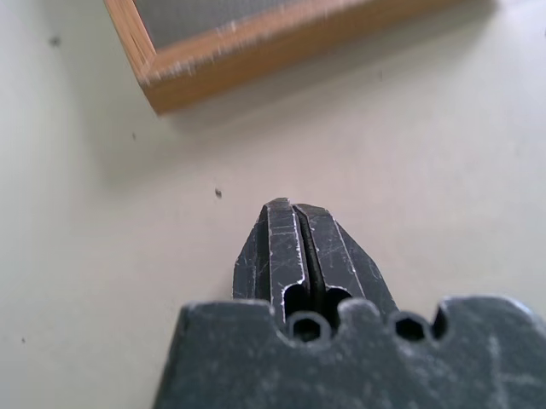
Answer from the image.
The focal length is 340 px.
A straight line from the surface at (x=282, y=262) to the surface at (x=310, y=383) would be 0.026 meters long.
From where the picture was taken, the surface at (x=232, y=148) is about 0.128 meters away.
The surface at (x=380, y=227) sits 0.119 meters from the camera.
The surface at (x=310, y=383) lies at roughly 0.045 meters from the camera.
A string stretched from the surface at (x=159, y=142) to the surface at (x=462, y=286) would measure 0.119 meters.
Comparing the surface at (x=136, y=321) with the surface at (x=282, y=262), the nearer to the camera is the surface at (x=282, y=262).
